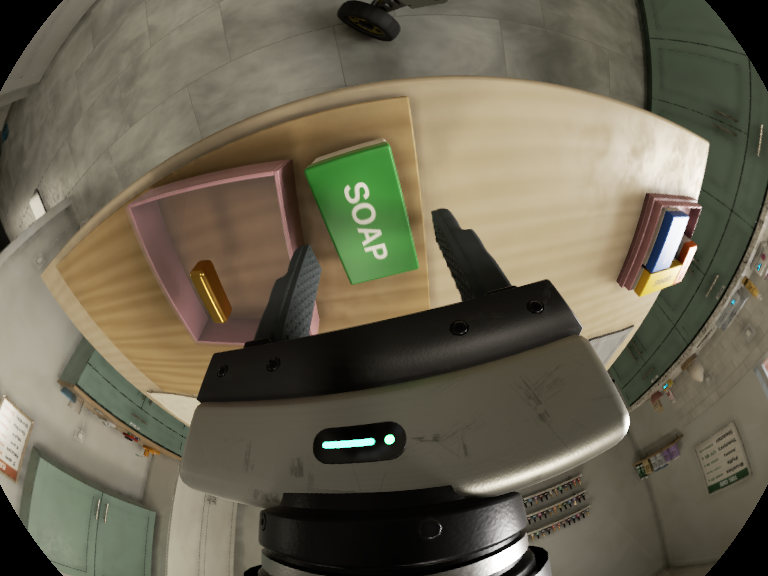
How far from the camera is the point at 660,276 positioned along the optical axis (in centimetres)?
19.9

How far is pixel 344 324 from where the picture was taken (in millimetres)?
256

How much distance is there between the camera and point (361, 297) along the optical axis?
234 mm

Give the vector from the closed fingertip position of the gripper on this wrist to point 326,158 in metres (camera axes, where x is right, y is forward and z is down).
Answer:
(-0.027, -0.014, -0.048)

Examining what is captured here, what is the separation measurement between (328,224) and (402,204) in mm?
45

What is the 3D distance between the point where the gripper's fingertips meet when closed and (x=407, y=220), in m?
0.024

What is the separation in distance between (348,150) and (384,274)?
0.274 ft

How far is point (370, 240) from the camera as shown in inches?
6.17

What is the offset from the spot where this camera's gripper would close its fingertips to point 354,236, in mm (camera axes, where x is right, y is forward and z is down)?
(-11, 4, -4)

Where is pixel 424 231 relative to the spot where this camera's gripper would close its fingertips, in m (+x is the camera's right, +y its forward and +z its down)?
(0.038, 0.046, -0.016)

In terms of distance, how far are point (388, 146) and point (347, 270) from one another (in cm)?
8.3

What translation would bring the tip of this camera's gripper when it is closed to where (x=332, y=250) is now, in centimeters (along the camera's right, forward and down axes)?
(-3.4, 5.1, -0.2)

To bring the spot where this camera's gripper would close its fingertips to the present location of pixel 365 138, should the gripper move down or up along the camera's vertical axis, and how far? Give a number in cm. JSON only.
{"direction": "up", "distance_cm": 6.8}

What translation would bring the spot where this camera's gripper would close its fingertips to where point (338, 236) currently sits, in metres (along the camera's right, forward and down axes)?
(-0.021, 0.004, -0.004)

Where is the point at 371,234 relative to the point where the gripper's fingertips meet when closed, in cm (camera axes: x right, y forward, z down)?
(-0.1, 0.4, -0.5)

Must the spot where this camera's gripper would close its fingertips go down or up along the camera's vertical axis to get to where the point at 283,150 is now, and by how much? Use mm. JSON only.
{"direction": "up", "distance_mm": 64}

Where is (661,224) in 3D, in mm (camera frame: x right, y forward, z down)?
(312, 165, -71)

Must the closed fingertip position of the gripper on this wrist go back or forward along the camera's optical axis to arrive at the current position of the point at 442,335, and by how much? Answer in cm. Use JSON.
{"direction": "back", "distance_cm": 9.0}

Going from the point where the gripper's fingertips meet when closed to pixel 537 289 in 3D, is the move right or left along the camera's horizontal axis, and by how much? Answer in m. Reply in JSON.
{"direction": "right", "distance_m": 0.048}

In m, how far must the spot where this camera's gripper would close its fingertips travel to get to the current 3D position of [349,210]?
0.022
